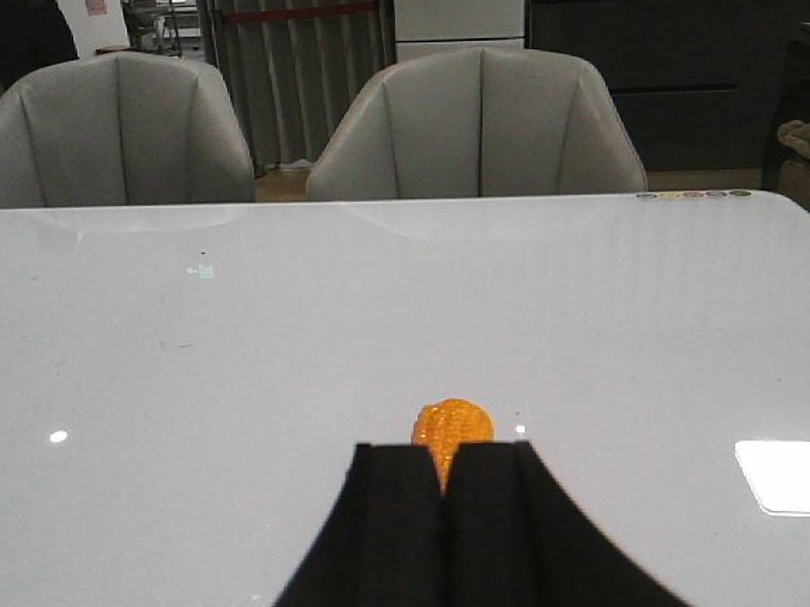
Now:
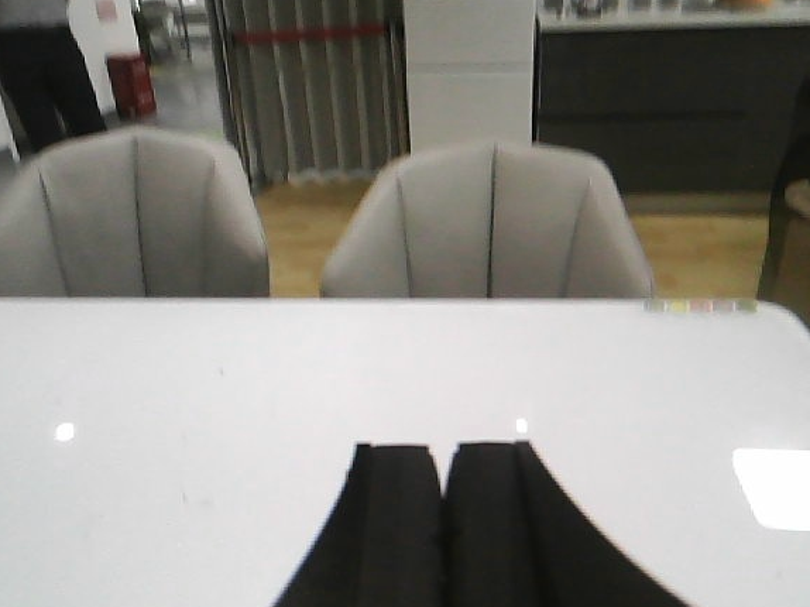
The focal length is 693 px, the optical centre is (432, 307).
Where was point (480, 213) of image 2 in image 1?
[468, 119]
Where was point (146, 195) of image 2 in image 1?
[128, 118]
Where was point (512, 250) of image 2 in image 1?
[502, 156]
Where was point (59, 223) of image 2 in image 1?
[41, 147]
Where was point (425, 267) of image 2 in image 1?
[414, 180]
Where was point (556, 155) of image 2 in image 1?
[545, 59]
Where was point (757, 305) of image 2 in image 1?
[751, 192]
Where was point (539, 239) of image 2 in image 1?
[529, 143]
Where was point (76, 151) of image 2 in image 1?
[57, 74]
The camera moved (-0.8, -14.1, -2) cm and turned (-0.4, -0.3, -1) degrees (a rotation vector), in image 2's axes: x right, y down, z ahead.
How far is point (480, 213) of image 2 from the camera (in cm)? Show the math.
Same point in image 1: (468, 119)
Lens distortion: small
Without the rotation = (468, 119) rotated by (0.4, 0.3, 1) degrees = (475, 114)
Shift in y = 114 - 213 = -99 px
Pixels from centre = 114 - 307 = -193 px
Depth = (focal length · move down - pixels from centre · move ahead) / shift = (693 · (-14.1) - (-193) · (-2)) / (-99) = (-9771.3 - 386) / (-99) = -10157.3 / (-99) = 102.6 cm
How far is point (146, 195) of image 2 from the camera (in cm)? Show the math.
Same point in image 1: (128, 118)
Lens distortion: small
Without the rotation = (128, 118) rotated by (0.4, 0.3, 1) degrees = (135, 108)
Shift in y = 108 - 195 = -87 px
Pixels from centre = 108 - 307 = -199 px
Depth = (focal length · move down - pixels from centre · move ahead) / shift = (693 · (-14.1) - (-199) · (-2)) / (-87) = (-9771.3 - 398) / (-87) = -10169.3 / (-87) = 116.9 cm
